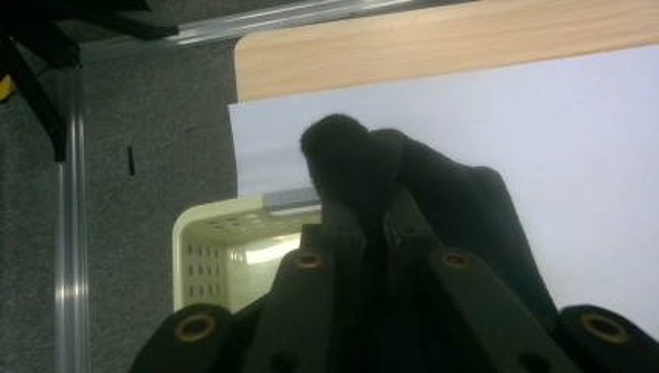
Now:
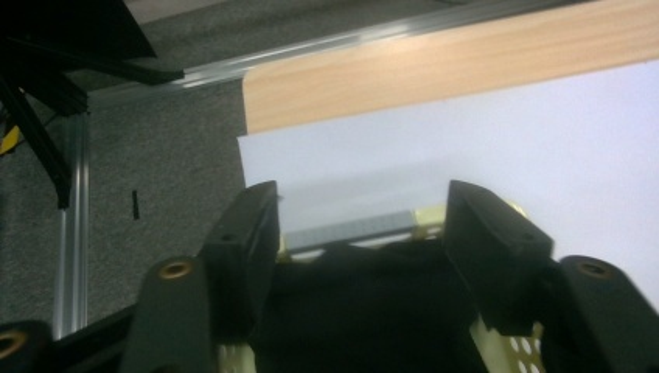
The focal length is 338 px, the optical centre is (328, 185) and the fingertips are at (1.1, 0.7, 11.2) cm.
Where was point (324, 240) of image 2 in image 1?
[305, 199]
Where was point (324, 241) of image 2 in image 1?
[305, 200]
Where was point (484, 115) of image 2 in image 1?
[454, 95]
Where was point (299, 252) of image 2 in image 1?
[279, 209]
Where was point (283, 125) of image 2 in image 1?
[271, 94]
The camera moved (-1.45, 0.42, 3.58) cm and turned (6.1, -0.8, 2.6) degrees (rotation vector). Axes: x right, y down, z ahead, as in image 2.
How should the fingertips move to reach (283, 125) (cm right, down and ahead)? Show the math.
In image 1: (271, 94)
Lens distortion: small
With the camera's turn undone = (271, 94) rotated by (-6.1, 0.8, -2.6) degrees = (274, 134)
Disparity in x = 274 - 283 = -9 px, too small to triangulate
Estimated depth ≈ 35.0 cm
Right of the camera = (x - centre x) · depth / focal length = (283 - 328) · 35.0 / 338 = -4.7 cm
Down from the camera = (y - centre y) · depth / focal length = (125 - 185) · 35.0 / 338 = -6.2 cm
From the fingertips = (right, down, depth) - fingertips = (-4.7, -6.2, 35.0) - (1.1, 0.7, 11.2) = (-5.8, -6.9, 23.8) cm
Would closing now pinch that exact spot? no
